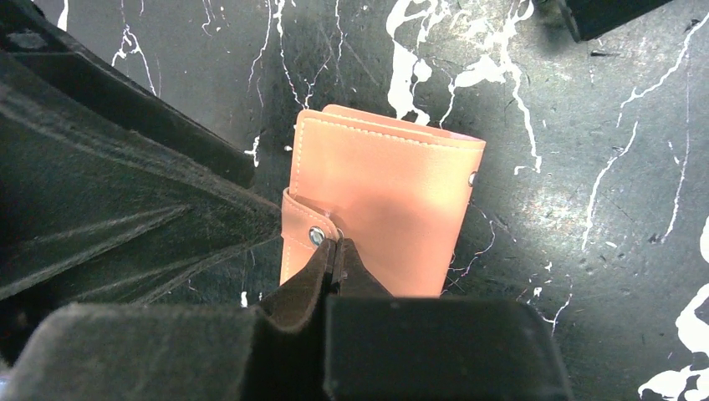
which is nearer, the point at (387, 33) or the point at (224, 251)
1: the point at (224, 251)
2: the point at (387, 33)
=> 1: the point at (224, 251)
I need to know which of the point at (202, 73) and the point at (453, 149) is farther from the camera.
1: the point at (202, 73)
2: the point at (453, 149)
=> 1: the point at (202, 73)
Is the point at (93, 346) farther from the camera than the point at (571, 261)?
1: Yes
2: No
=> 2: No
